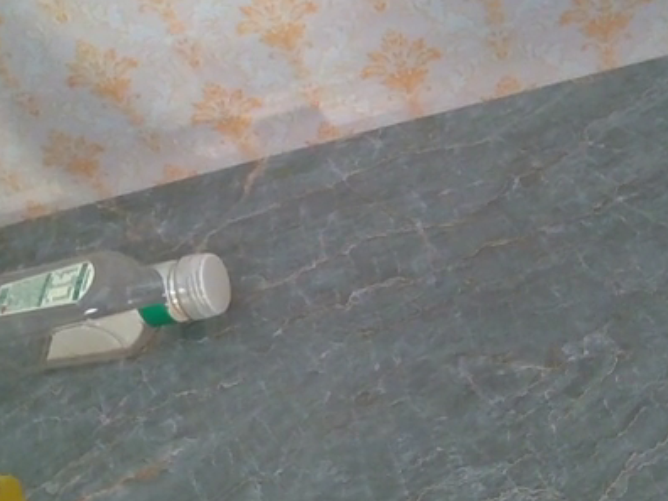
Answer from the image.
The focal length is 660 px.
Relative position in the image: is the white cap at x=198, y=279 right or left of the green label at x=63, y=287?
right

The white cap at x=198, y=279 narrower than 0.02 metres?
no

